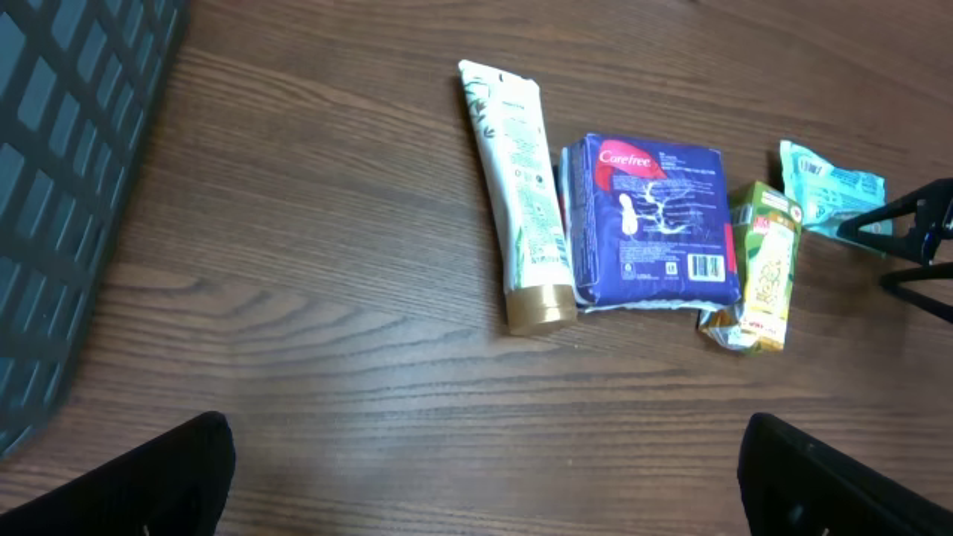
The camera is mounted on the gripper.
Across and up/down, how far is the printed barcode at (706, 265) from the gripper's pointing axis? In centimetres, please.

You'd move 16.5 centimetres right and 8.0 centimetres down.

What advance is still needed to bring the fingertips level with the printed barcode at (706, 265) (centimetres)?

Looks like 24.5 centimetres.

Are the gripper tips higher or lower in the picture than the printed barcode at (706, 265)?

In the picture, the gripper tips appear lower than the printed barcode at (706, 265).

